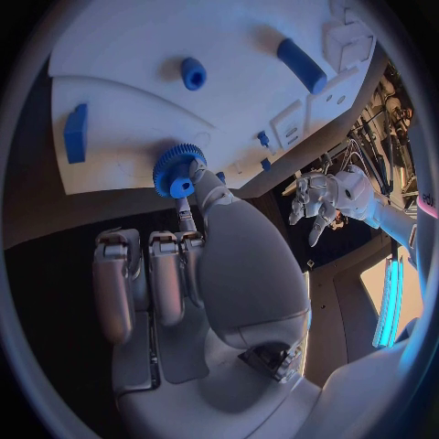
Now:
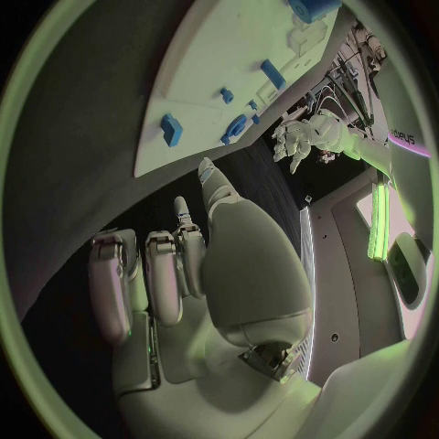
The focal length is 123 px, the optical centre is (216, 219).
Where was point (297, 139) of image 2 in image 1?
[320, 198]
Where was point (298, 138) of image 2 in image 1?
[322, 197]
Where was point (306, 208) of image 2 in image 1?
[307, 272]
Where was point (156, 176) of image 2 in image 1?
[109, 203]
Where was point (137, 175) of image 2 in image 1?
[69, 192]
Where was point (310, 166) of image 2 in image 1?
hidden
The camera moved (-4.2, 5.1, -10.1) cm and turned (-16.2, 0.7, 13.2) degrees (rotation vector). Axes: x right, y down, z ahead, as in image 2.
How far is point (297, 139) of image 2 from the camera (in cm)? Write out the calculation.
Same point in image 1: (320, 198)
Lens distortion: too large to triangulate
Estimated depth ~ 30.4 cm
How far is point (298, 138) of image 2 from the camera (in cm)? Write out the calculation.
Same point in image 1: (322, 197)
Lens distortion: too large to triangulate
Estimated depth ~ 30.2 cm
